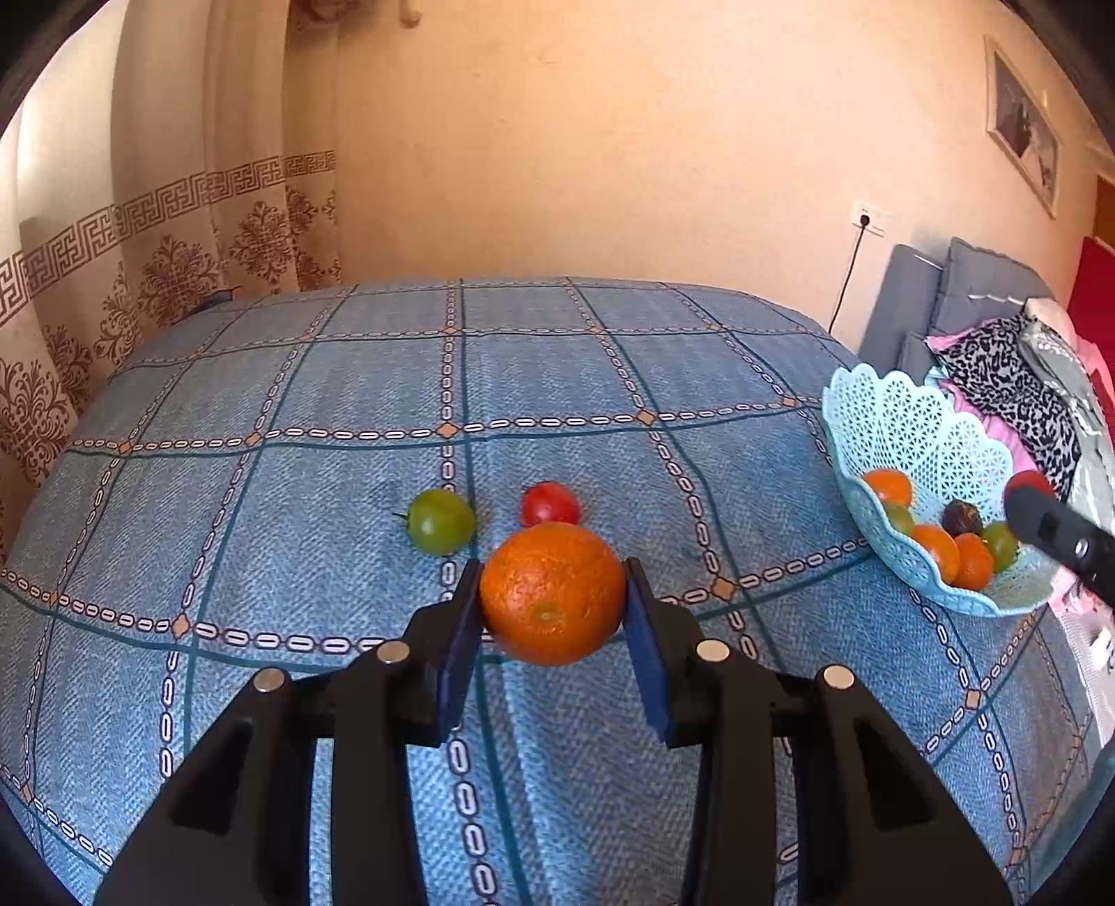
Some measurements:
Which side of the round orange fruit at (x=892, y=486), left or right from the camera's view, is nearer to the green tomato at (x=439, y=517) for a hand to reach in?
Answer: left
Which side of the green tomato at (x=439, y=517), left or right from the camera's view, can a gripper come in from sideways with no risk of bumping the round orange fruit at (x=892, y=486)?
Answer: left
